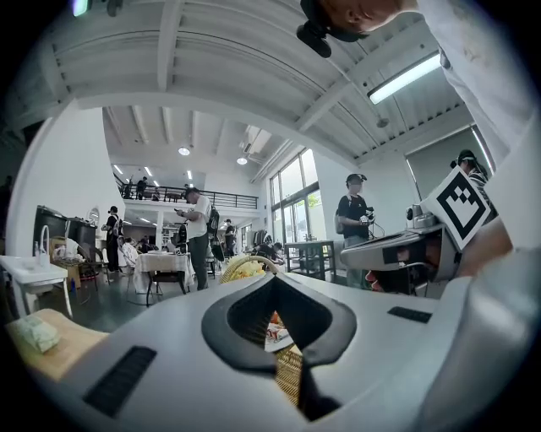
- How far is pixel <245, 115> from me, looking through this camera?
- About 1.34 m.
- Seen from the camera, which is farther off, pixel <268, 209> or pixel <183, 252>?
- Pixel <268, 209>.
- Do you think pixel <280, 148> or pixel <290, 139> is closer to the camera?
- Pixel <290, 139>.
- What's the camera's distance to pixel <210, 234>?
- About 1.72 m.
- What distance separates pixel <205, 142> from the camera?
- About 5.21 m.
